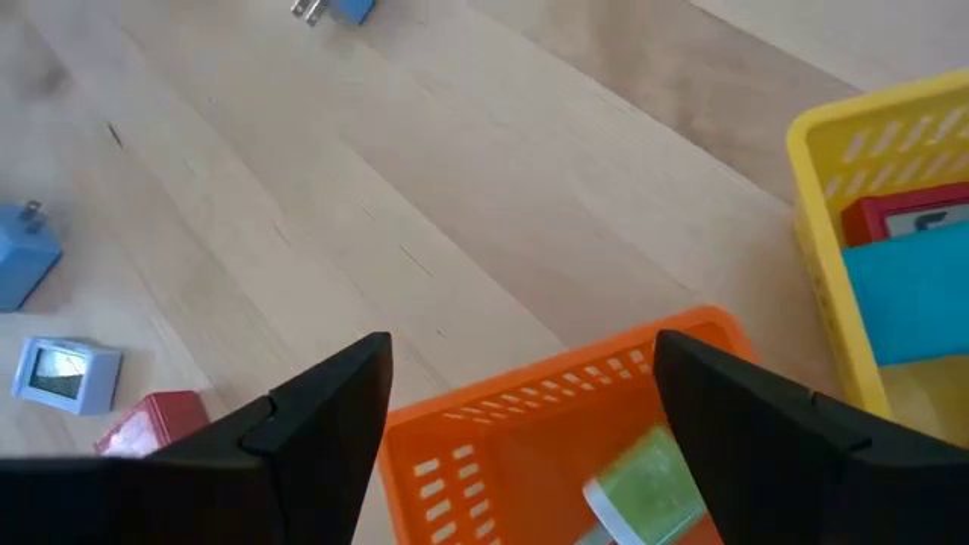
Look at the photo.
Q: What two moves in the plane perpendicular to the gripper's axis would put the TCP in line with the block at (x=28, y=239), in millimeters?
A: left by 294 mm / down by 33 mm
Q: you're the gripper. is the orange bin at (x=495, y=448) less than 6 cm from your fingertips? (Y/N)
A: N
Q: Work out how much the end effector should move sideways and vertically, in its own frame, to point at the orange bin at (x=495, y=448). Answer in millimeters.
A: left by 5 mm / down by 82 mm
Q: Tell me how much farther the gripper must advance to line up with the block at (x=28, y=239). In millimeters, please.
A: about 195 mm
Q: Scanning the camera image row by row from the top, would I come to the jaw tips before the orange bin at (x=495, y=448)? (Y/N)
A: Y
